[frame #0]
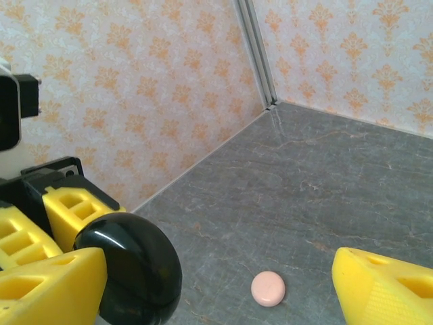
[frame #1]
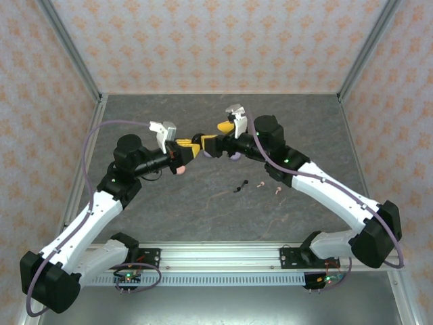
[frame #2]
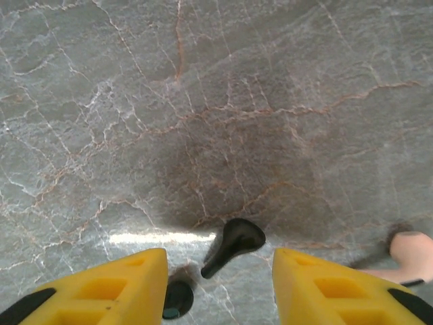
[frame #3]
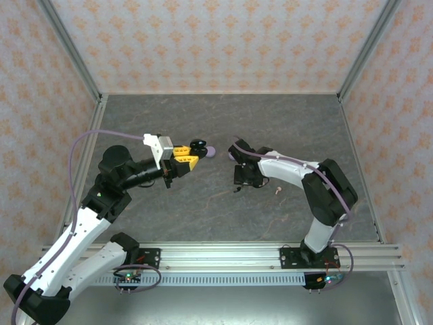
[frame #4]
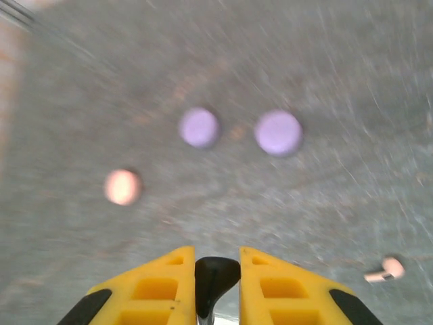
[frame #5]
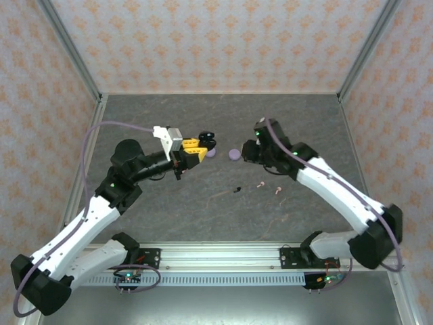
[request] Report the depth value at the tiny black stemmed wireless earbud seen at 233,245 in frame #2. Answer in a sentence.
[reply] The tiny black stemmed wireless earbud seen at 233,245 in frame #2 is at a depth of 10.1 centimeters.
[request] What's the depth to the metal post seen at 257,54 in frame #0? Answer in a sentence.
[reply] The metal post seen at 257,54 in frame #0 sits 76.8 centimeters from the camera.
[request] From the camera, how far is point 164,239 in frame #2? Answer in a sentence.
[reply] From where the picture was taken, point 164,239 in frame #2 is about 11.2 centimeters away.
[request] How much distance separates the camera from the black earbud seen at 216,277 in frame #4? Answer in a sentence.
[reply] The estimated depth of the black earbud seen at 216,277 in frame #4 from the camera is 8.9 centimeters.
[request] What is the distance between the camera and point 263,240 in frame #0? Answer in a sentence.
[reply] Point 263,240 in frame #0 lies at roughly 46.2 centimeters from the camera.
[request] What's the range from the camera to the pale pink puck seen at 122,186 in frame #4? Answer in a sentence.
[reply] Measured from the camera, the pale pink puck seen at 122,186 in frame #4 is 37.2 centimeters away.
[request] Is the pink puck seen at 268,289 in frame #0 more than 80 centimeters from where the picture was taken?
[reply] Nope.
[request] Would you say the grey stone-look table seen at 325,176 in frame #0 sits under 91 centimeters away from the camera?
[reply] Yep.
